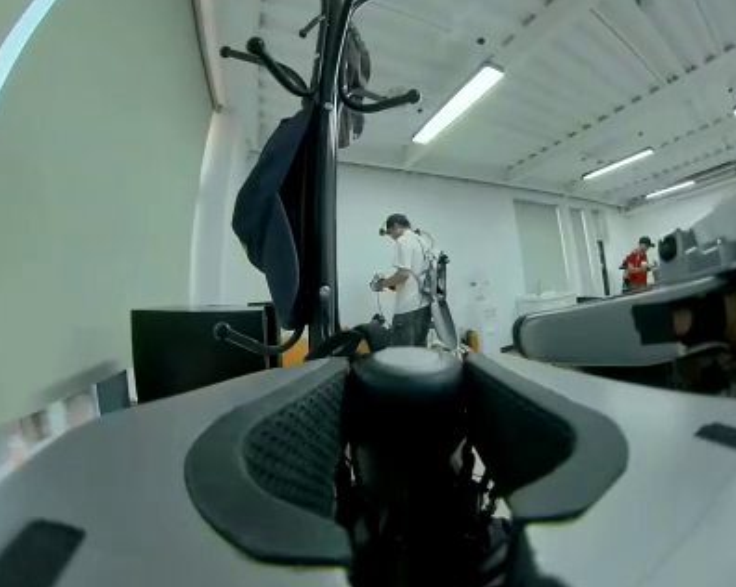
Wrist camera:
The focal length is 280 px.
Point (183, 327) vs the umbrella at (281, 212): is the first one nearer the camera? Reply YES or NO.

NO

